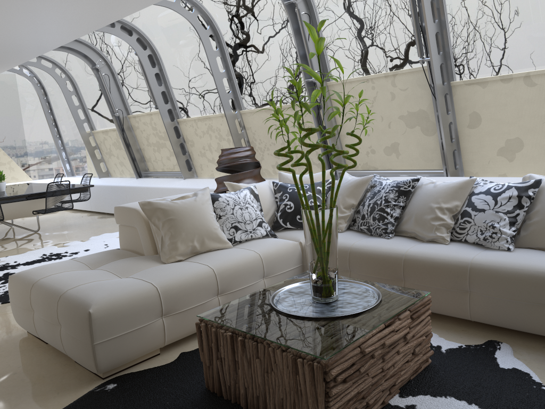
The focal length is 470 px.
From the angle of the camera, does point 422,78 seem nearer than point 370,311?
No

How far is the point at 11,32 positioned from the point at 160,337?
16.6 ft

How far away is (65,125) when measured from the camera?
35.5 ft

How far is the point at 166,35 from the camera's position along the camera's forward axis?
23.2 feet

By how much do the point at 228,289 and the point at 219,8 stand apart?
419cm

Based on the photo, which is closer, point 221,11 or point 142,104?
point 221,11

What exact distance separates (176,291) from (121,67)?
253 inches

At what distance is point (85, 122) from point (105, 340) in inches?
322

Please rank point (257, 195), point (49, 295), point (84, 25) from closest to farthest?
point (49, 295) < point (257, 195) < point (84, 25)

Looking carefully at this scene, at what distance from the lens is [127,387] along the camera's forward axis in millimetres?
2652

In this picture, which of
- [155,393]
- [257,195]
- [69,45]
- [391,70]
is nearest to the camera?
[155,393]

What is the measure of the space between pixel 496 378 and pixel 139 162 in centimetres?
775

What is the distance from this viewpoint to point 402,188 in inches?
148

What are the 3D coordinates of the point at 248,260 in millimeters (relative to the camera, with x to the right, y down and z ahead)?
(-177, 416, 3530)

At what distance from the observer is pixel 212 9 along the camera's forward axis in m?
6.18

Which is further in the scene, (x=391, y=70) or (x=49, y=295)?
(x=391, y=70)

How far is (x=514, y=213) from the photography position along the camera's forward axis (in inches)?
124

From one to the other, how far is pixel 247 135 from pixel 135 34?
2.37 metres

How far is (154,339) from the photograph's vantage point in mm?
2938

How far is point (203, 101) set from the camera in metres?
7.31

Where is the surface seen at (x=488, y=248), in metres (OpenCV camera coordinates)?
(1.48, 0.30, 3.23)

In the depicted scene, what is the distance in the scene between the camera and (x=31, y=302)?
327cm

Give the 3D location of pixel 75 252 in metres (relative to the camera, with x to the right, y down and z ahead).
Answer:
(-2.61, 0.64, 6.27)
